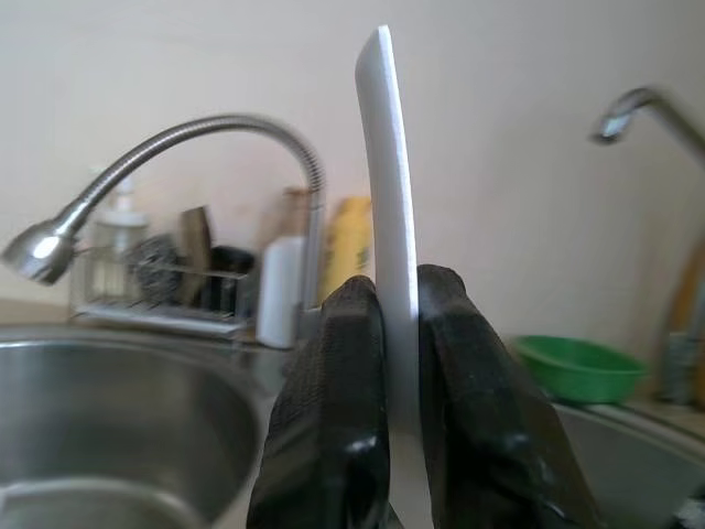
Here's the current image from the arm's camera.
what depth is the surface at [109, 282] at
53.2 cm.

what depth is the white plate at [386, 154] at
8.2 cm.

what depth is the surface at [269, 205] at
56.6 cm.

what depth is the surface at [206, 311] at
51.6 cm.

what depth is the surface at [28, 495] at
44.2 cm.

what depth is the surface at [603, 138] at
42.6 cm.

